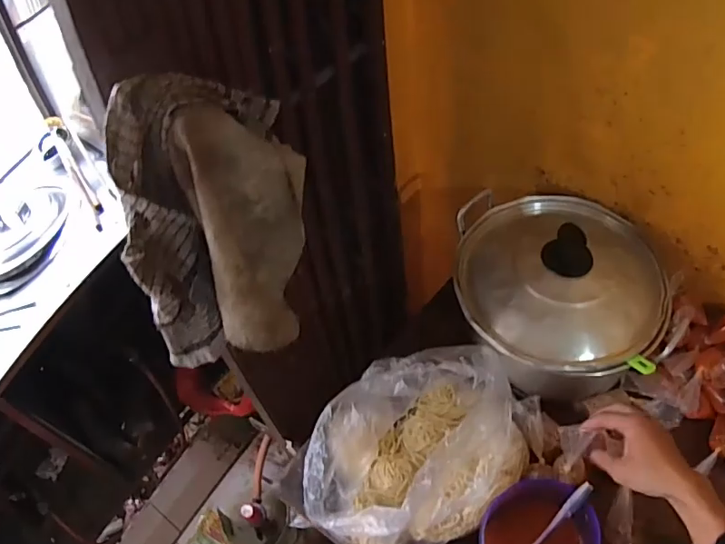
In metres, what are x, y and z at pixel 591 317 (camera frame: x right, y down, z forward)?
(0.251, 0.046, 0.581)

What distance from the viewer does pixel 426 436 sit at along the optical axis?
0.643 meters

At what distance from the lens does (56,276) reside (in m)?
1.206

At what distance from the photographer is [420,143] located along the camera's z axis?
852mm

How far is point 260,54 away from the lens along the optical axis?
508 millimetres

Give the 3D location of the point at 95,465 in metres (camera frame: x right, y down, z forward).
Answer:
(-0.886, 0.566, 1.580)

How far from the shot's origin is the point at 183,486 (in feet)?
5.351

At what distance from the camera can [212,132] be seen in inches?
15.78

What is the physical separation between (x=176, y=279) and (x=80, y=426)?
53.92 inches

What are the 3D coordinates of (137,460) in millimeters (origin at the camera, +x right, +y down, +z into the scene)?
(-738, 556, 1608)

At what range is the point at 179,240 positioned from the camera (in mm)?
451

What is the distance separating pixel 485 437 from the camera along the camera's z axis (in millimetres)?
572

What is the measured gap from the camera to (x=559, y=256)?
59.2 centimetres
